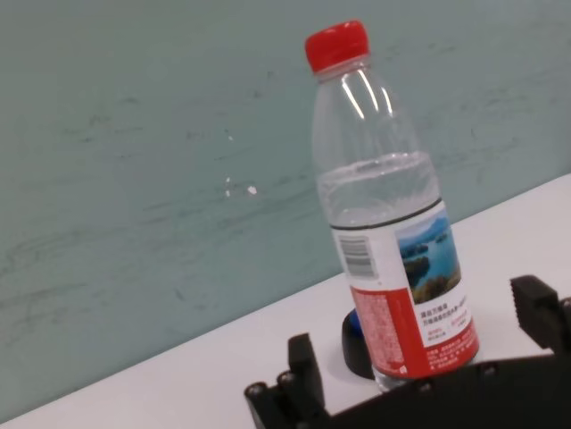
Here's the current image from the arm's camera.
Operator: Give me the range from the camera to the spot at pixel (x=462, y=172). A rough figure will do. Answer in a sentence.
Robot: Measured from the camera, the spot at pixel (x=462, y=172) is 670 mm away.
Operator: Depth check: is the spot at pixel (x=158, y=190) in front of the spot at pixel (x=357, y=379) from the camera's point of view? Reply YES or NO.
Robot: NO
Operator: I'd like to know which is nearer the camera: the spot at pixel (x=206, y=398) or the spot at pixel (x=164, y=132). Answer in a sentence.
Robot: Between the spot at pixel (x=206, y=398) and the spot at pixel (x=164, y=132), the one closer to the camera is the spot at pixel (x=206, y=398).
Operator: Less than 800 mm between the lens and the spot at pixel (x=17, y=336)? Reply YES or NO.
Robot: YES
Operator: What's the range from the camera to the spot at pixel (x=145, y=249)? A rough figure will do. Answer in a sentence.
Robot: From where the picture was taken, the spot at pixel (x=145, y=249) is about 527 mm away.
